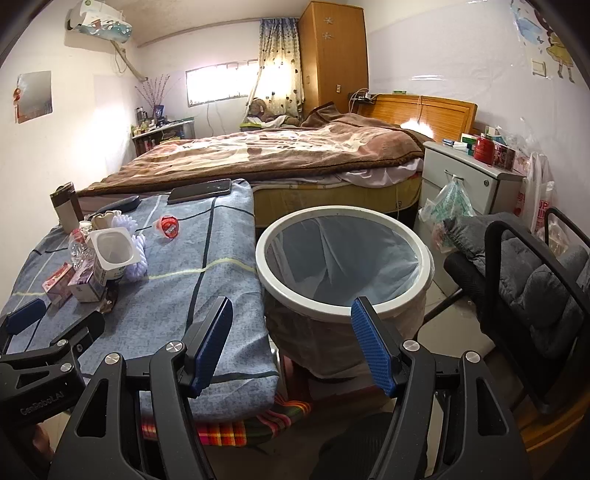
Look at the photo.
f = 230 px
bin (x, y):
(343, 299)
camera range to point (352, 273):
42 cm
